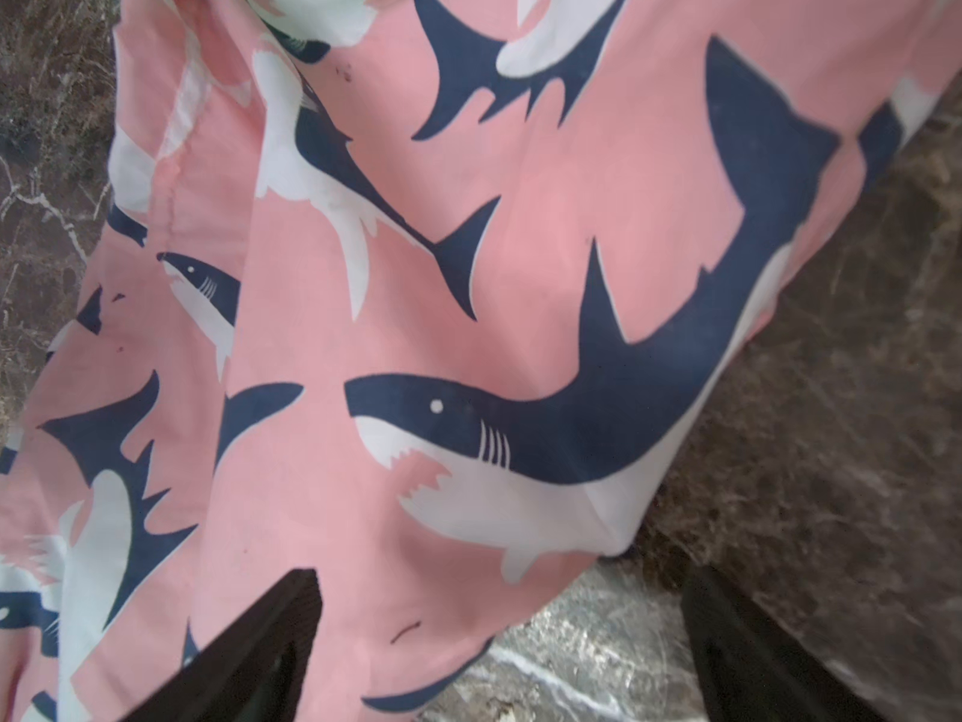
What's the remaining forward stroke to the fabric @ [462, 229]? A rough figure will do. Write numbers in words. Answer: eight centimetres
am I lined up on the fabric @ [462, 229] to within 3 centimetres Answer: no
